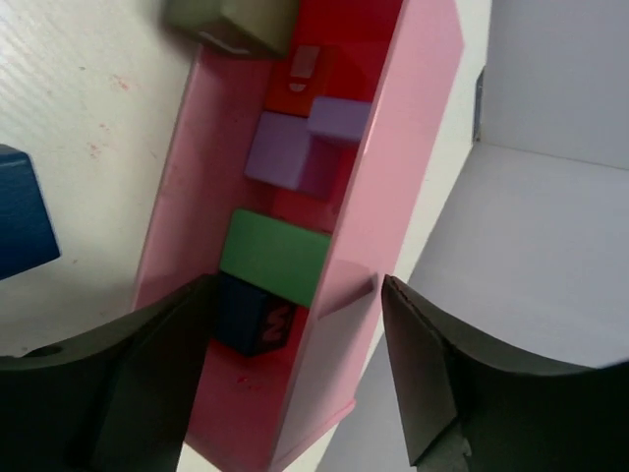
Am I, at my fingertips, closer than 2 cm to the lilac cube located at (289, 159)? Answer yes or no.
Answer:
no
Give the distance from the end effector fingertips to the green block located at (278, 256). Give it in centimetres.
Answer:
1.8 cm
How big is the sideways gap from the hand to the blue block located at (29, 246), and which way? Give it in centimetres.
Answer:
6.5 cm to the left
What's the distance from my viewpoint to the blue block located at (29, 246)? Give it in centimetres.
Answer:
9.5 cm
